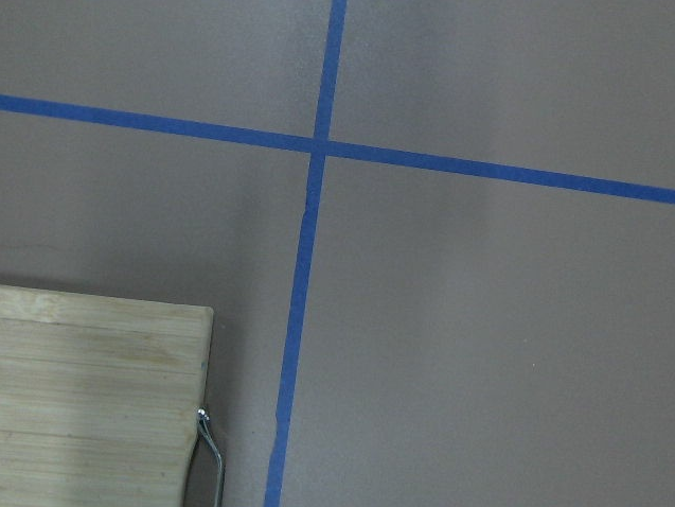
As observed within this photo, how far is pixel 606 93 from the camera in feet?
1.153

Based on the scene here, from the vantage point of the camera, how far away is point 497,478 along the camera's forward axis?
33.6cm

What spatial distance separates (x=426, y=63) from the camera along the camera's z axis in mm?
343

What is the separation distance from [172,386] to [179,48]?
0.734ft

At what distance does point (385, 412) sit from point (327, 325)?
71 mm

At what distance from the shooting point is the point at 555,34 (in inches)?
13.80

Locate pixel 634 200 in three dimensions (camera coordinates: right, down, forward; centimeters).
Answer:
(21.3, -3.8, 35.0)

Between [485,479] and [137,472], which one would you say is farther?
[485,479]

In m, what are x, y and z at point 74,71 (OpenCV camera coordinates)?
(-0.176, -0.121, 0.326)

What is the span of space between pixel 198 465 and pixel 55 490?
8.5 centimetres

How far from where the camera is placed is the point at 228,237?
1.081 ft

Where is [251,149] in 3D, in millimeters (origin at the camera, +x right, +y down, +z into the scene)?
(-58, -71, 333)

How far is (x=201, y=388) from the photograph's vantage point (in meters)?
0.311

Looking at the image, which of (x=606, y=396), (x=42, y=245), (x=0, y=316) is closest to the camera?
(x=0, y=316)

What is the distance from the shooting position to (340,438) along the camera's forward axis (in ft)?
1.082

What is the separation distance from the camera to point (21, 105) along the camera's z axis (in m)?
0.323

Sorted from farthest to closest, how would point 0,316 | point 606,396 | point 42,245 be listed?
point 606,396
point 42,245
point 0,316

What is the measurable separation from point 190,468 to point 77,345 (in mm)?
107

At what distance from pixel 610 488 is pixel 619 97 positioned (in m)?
0.278

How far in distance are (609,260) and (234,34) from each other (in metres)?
0.306

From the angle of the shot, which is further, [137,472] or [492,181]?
[492,181]

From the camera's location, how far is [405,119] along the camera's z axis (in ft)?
1.118

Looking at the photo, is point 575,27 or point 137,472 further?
point 575,27
